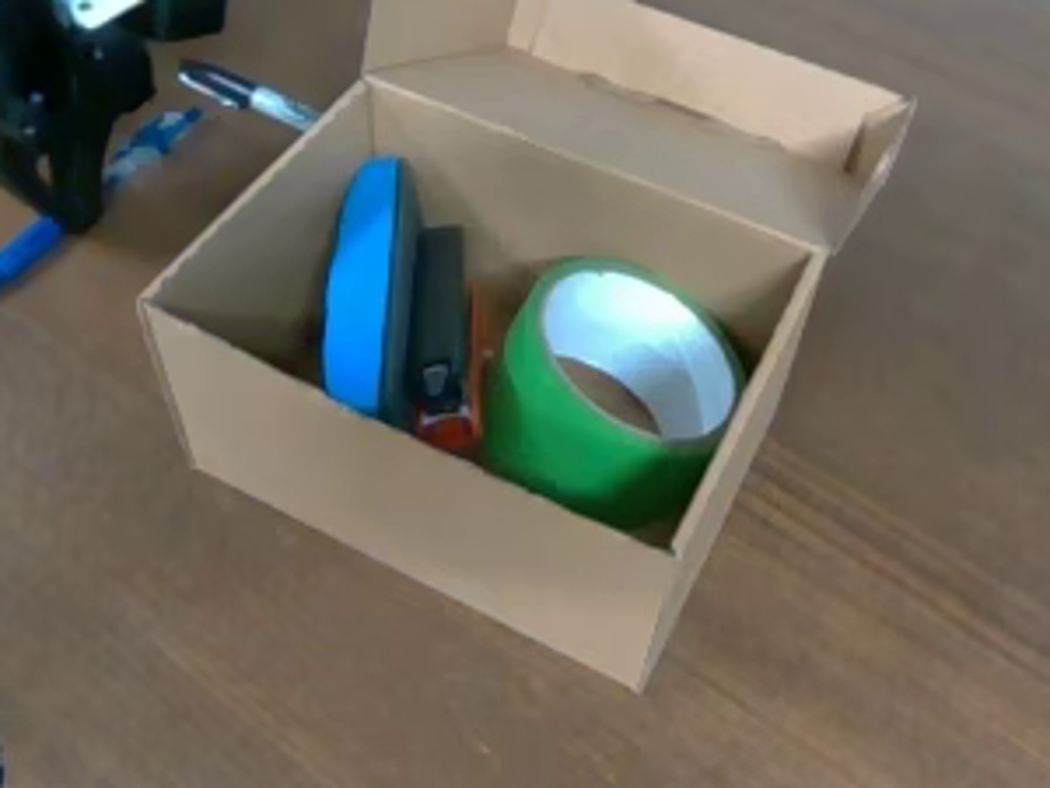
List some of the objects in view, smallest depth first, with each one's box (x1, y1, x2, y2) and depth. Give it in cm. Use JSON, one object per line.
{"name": "red object", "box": [416, 287, 497, 459], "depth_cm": 38.3}
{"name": "green tape roll", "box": [483, 259, 746, 529], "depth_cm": 39.5}
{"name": "blue round object", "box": [322, 158, 420, 431], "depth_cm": 40.7}

